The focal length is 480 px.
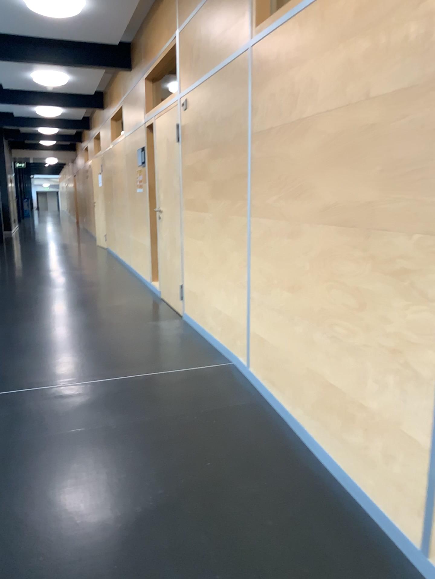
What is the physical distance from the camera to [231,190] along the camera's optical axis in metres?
3.25

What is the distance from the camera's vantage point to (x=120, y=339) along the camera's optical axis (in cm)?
400

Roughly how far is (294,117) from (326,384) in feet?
4.33

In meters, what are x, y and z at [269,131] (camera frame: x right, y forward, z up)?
(0.29, 2.67, 0.85)

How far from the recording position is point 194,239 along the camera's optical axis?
13.9 feet

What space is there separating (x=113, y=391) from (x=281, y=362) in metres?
1.08

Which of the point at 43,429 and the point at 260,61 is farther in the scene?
the point at 260,61

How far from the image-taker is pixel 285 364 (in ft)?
8.81

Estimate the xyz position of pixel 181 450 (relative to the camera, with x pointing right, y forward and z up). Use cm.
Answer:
(-18, 243, -84)

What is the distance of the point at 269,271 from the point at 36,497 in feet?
5.39

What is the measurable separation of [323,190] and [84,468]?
1705 mm

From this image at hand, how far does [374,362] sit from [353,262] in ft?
1.36

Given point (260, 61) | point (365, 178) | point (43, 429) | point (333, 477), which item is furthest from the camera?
point (260, 61)

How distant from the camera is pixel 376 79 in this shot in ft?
5.90

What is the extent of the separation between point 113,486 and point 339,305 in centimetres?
129

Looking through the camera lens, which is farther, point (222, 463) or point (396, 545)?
point (222, 463)

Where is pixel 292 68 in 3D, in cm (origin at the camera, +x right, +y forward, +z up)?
(38, 239, 107)

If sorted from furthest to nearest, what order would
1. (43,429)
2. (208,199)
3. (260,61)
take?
(208,199)
(260,61)
(43,429)

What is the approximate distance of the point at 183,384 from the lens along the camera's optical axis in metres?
3.16

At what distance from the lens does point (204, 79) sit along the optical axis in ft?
11.5

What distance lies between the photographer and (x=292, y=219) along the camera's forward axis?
249 centimetres

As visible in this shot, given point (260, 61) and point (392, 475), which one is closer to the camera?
point (392, 475)

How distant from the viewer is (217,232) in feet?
11.8
